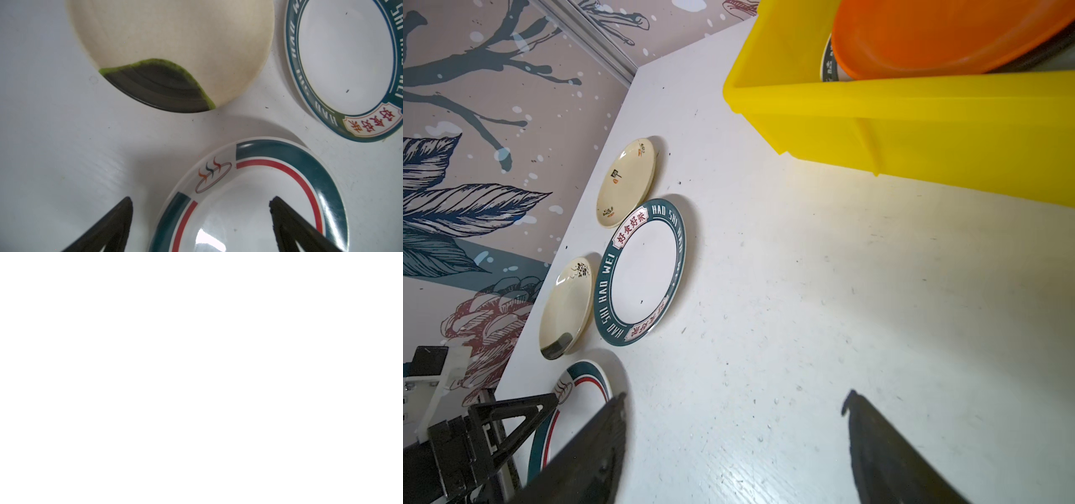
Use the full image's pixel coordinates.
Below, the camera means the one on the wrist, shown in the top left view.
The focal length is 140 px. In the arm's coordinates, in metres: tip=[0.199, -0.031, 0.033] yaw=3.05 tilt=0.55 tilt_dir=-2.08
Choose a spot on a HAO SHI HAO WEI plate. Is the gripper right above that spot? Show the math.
HAO SHI HAO WEI plate: at (347, 54)
Where the gripper would land: (195, 193)
Gap right in the picture ≈ 0.167 m
Gap up in the picture ≈ 0.122 m
Picture right, in the arm's axes = (cos(yaw), sin(yaw)) = (cos(3.05), sin(3.05)) = (-0.996, 0.091)
Picture up, in the arm's axes = (-sin(yaw), cos(yaw)) = (-0.091, -0.996)
Move = gap right × picture right + gap up × picture up = 0.167 × (-0.996, 0.091) + 0.122 × (-0.091, -0.996) = (-0.177, -0.106) m
Target = tip + move = (0.199, -0.031) + (-0.177, -0.106) = (0.022, -0.137) m
Distance to move = √((-0.177)² + (-0.106)²) = 0.206 m
Lined up (within 0.02 m)? 0.206 ≥ 0.02, so no
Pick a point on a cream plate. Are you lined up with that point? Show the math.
Cream plate: at (174, 33)
Where the gripper would land: (195, 193)
Gap right in the picture ≈ -0.017 m
Gap up in the picture ≈ 0.120 m
Picture right, in the arm's axes = (cos(yaw), sin(yaw)) = (cos(3.05), sin(3.05)) = (-0.996, 0.091)
Picture up, in the arm's axes = (-sin(yaw), cos(yaw)) = (-0.091, -0.996)
Move = gap right × picture right + gap up × picture up = -0.017 × (-0.996, 0.091) + 0.120 × (-0.091, -0.996) = (0.006, -0.121) m
Target = tip + move = (0.199, -0.031) + (0.006, -0.121) = (0.205, -0.152) m
Distance to move = √(0.006² + (-0.121)²) = 0.121 m
Lined up (within 0.02 m)? 0.121 ≥ 0.02, so no
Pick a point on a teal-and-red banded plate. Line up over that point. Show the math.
Teal-and-red banded plate: at (247, 209)
Where the gripper would land: (195, 193)
Gap right in the picture ≈ 0.050 m
Gap up in the picture ≈ -0.022 m
Picture right, in the arm's axes = (cos(yaw), sin(yaw)) = (cos(3.05), sin(3.05)) = (-0.996, 0.091)
Picture up, in the arm's axes = (-sin(yaw), cos(yaw)) = (-0.091, -0.996)
Move = gap right × picture right + gap up × picture up = 0.050 × (-0.996, 0.091) + (-0.022) × (-0.091, -0.996) = (-0.048, 0.026) m
Target = tip + move = (0.199, -0.031) + (-0.048, 0.026) = (0.151, -0.005) m
Distance to move = √((-0.048)² + 0.026²) = 0.055 m
Lined up to begin with (within 0.02 m)? 0.055 ≥ 0.02, so no
